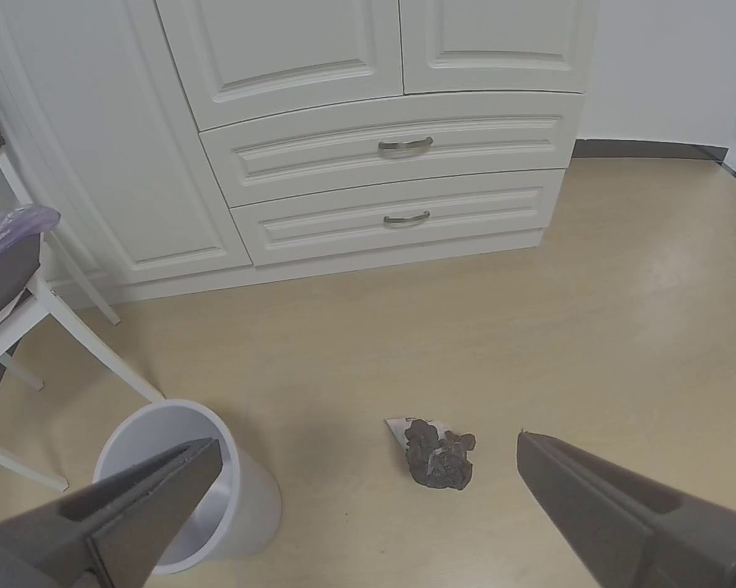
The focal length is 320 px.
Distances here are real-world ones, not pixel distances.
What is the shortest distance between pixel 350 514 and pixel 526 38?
2.951 feet

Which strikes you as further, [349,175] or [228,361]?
[228,361]

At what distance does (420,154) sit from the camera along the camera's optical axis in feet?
2.040

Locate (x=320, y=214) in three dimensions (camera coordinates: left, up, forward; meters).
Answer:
(0.107, 0.180, 0.713)

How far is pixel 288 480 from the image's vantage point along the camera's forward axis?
0.535 meters

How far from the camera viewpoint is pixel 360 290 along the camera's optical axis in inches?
32.75

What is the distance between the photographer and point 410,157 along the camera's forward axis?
62.5 centimetres

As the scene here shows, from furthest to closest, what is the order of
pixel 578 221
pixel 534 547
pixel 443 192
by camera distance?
1. pixel 578 221
2. pixel 443 192
3. pixel 534 547

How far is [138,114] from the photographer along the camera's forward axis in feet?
1.580

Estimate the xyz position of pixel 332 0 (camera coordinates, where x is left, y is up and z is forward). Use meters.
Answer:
(0.055, 0.467, 0.398)

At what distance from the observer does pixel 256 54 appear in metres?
0.448

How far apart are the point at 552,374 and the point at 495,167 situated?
462 millimetres

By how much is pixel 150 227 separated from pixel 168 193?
0.120m

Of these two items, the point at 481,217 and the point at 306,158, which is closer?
the point at 306,158

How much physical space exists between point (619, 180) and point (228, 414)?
1.592 m

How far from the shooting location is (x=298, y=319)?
2.576ft

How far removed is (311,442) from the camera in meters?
0.581

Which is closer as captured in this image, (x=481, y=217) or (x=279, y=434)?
(x=279, y=434)

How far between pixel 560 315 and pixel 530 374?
7.62 inches

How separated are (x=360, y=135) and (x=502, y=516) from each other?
2.401ft

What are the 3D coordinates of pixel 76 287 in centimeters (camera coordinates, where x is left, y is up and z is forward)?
(91.1, 1.1, 79.1)

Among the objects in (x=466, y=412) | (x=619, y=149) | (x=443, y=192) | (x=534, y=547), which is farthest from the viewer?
(x=619, y=149)

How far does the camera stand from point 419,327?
73.6 centimetres
